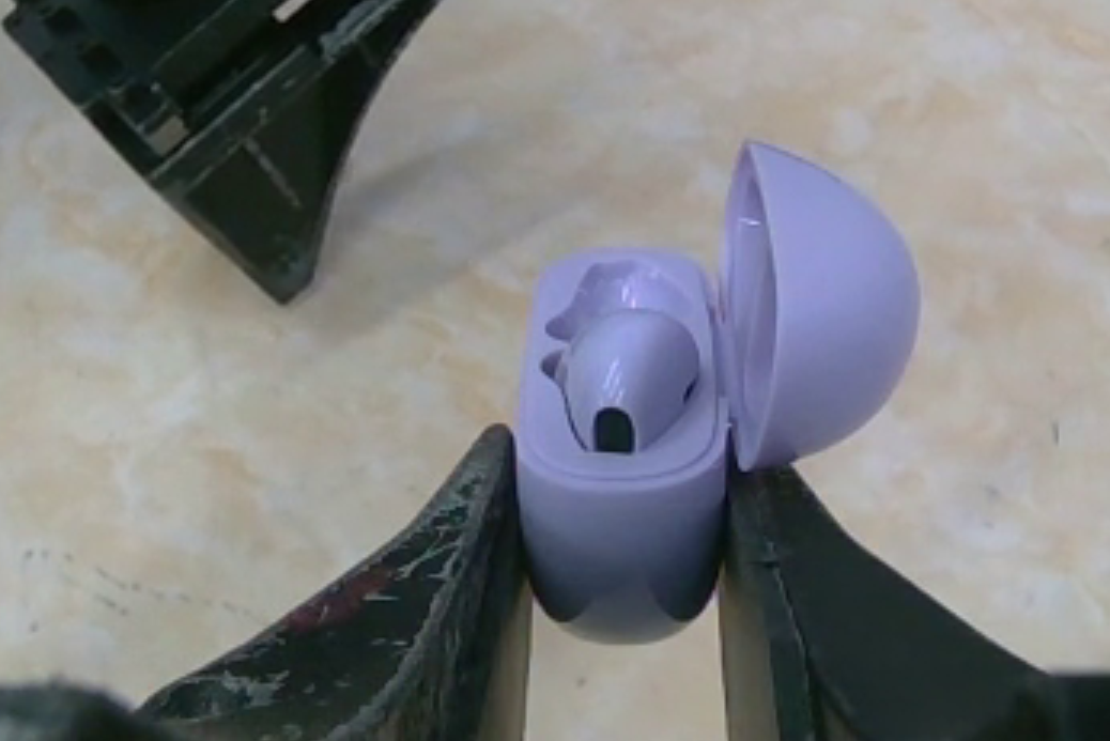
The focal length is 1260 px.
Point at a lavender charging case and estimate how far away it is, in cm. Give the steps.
Position in the image: (806, 335)
Opposite edges: (526, 550), (850, 186)
Apparent size = √((850 - 526)² + (550 - 186)²) = 487 px
Physical size ≈ 4.8 cm
Distance from the camera = focal length × physical size / apparent size = 1260 × 4.8 / 487 = 12.4 cm
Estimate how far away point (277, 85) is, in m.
0.302
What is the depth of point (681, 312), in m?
0.133
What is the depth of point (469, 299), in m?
0.385
